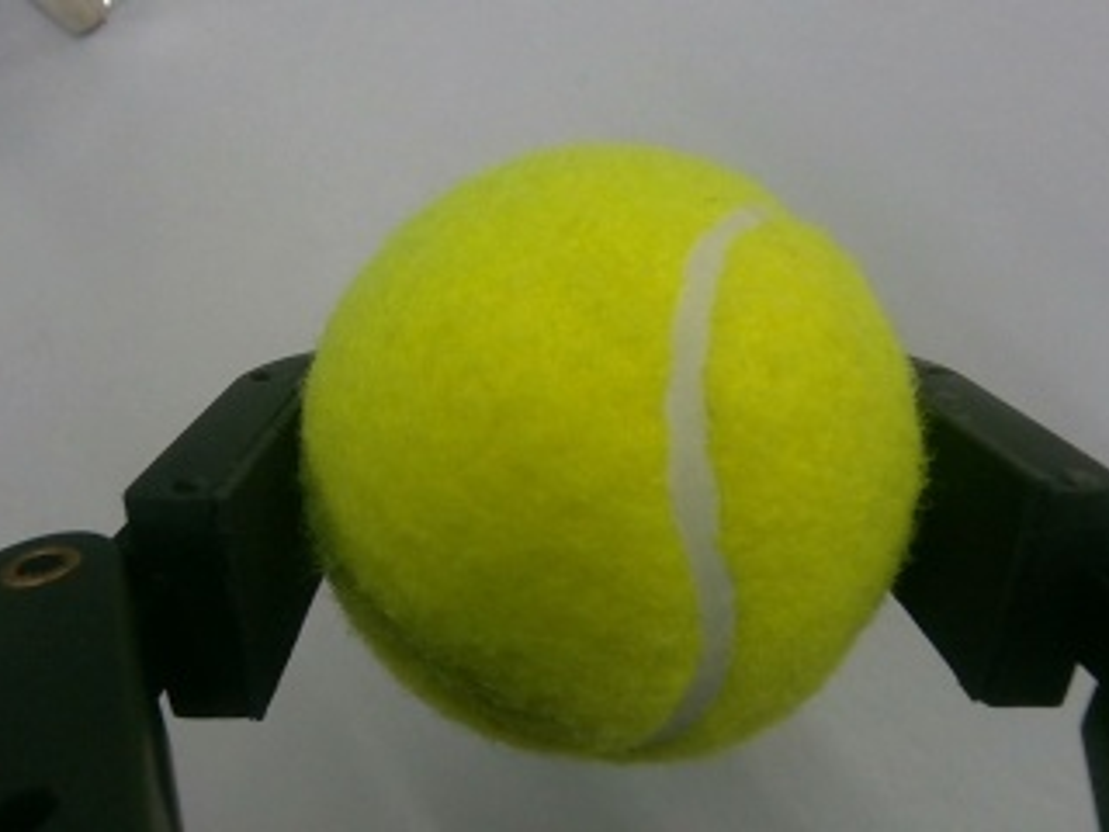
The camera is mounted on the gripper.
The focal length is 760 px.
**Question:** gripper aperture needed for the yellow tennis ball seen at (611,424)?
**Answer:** Around 62 mm, I'd say.

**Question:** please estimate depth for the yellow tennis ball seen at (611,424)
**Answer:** Estimated at 62 mm.

